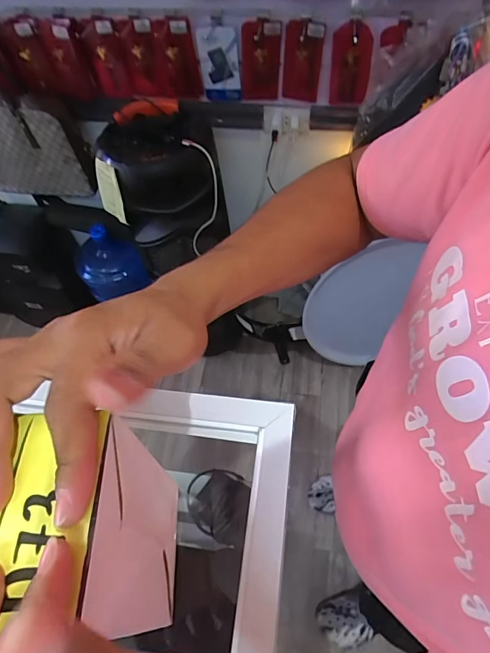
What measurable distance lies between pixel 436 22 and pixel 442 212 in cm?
72.3

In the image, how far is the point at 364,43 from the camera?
0.847 metres

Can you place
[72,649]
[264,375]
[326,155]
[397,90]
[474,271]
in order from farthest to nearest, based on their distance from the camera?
[264,375], [326,155], [397,90], [474,271], [72,649]

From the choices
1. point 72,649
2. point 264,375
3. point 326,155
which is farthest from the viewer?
point 264,375

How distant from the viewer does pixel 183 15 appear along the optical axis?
30.60 inches

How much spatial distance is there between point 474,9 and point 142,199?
2.477ft

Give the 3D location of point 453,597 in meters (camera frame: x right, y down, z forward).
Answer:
(0.126, 0.163, 0.244)

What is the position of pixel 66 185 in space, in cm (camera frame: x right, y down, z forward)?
(-49.4, -39.0, 112.1)

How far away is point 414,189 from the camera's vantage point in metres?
0.308

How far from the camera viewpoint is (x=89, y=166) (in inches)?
41.09

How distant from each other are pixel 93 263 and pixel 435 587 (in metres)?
1.282

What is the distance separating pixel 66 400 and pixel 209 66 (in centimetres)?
92.0

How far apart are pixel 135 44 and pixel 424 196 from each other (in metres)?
0.807

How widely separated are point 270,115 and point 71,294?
92.8 cm

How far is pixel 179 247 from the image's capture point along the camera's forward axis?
1044mm

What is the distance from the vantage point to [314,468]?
54.53 inches

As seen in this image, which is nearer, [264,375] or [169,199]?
[169,199]

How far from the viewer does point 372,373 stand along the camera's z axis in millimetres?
437

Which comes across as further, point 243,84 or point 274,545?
point 243,84

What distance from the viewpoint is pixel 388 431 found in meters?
0.304

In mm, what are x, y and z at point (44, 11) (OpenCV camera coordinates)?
(-400, -629, 801)

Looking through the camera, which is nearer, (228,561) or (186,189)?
(228,561)

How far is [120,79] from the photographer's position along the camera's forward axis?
2.978 ft
